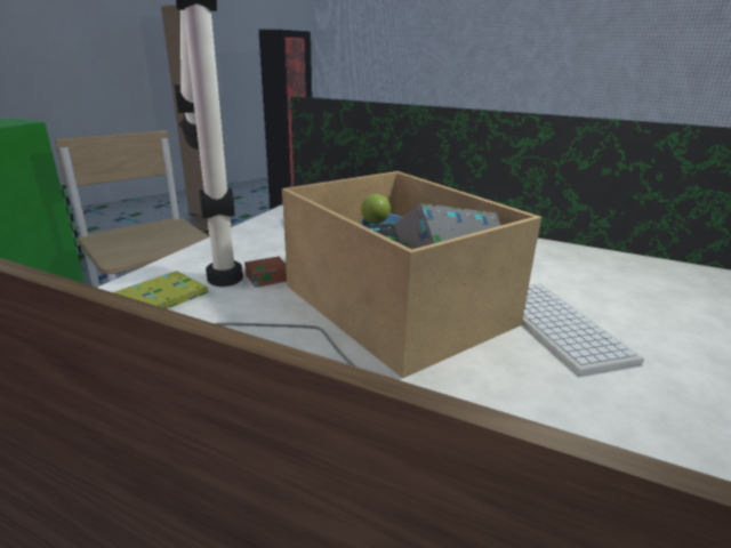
Is the box at pixel x=266, y=271 nearer the camera than the spot at pixel x=463, y=394, or is it the reverse? The spot at pixel x=463, y=394
Estimate how far from the lens the keyboard at pixel x=573, y=335 is. (Unit: metres) 0.891 m
Does the spot at pixel x=157, y=360 lie beyond 0.9 m of the camera? Return a boolean. False
Verify: the spot at pixel x=271, y=381 has smaller depth from the camera than the spot at pixel x=541, y=339. Return a boolean. True
What's the as-the-crow-flies distance from the box at pixel x=266, y=271 to the keyboard at pixel x=573, y=335? (Unit: metres) 0.634 m
Is the spot at pixel x=369, y=193 or the spot at pixel x=367, y=162 the nearer one? The spot at pixel x=369, y=193
Distance of the spot at pixel x=297, y=203 from the lens? (Unit: metres) 0.949 m
